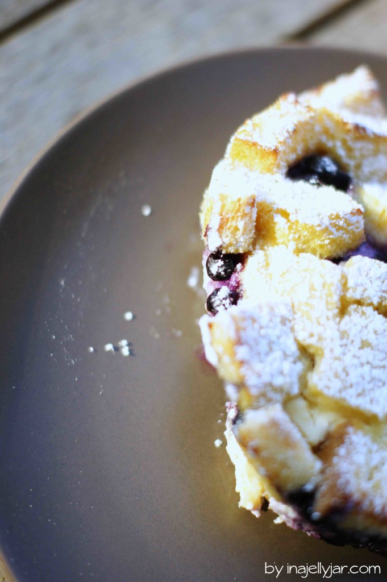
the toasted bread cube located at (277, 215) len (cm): 5.0
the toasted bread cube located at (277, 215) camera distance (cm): 24.9
